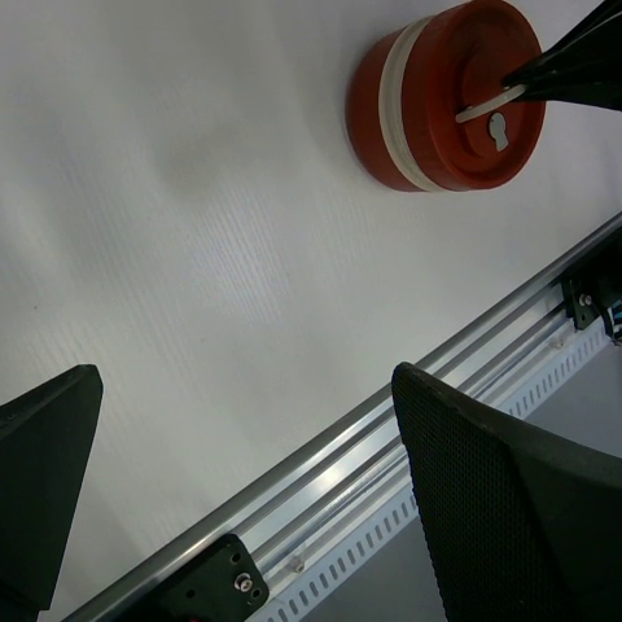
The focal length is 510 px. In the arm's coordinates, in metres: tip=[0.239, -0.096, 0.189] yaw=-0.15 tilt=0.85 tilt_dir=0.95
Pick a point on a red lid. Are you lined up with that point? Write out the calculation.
Red lid: pixel (481, 39)
Spot straight below the gripper: (112, 308)
Offset right in the picture ≈ 0.209 m
Offset up in the picture ≈ 0.160 m
Picture right, in the arm's axes = (cos(yaw), sin(yaw)) = (cos(-0.15), sin(-0.15)) = (0.989, -0.149)
Picture up, in the arm's axes = (-sin(yaw), cos(yaw)) = (0.149, 0.989)
Move = offset right · picture right + offset up · picture up = 0.209 · (0.989, -0.149) + 0.160 · (0.149, 0.989) = (0.231, 0.127) m
Target = tip + move = (0.239, -0.096) + (0.231, 0.127) = (0.470, 0.031) m
Length of the move = √(0.231² + 0.127²) = 0.264 m
Lined up (within 0.02 m)? 0.264 ≥ 0.02, so no
